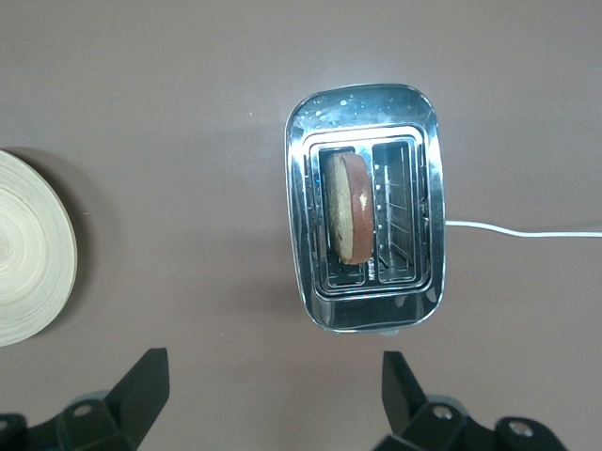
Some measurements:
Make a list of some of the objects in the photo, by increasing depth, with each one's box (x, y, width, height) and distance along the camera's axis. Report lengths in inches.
- bread slice: [325, 152, 48, 113], 12.3 in
- silver toaster: [286, 85, 159, 248], 13.7 in
- round white plate: [0, 150, 77, 196], 21.7 in

